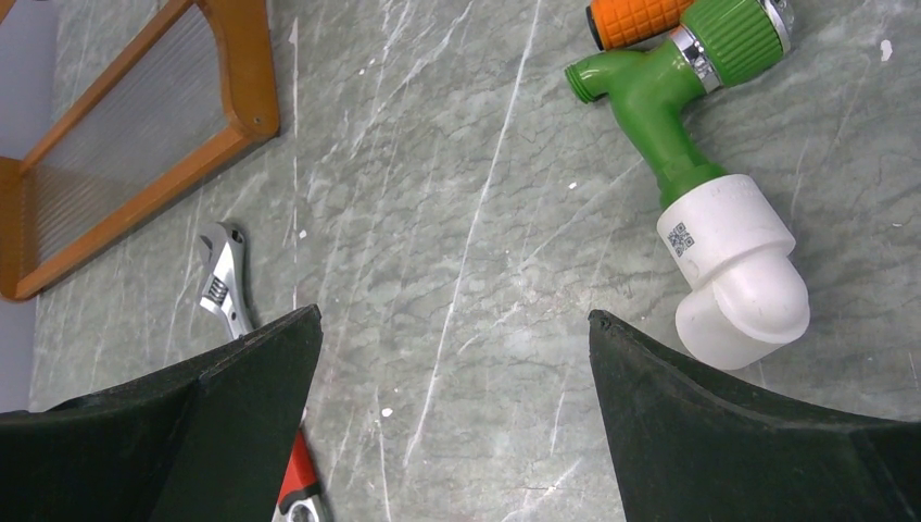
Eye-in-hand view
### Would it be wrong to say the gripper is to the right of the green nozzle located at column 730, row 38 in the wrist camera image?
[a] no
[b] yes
b

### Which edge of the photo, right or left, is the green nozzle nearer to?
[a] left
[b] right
b

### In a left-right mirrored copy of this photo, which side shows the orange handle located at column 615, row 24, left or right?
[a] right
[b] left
b

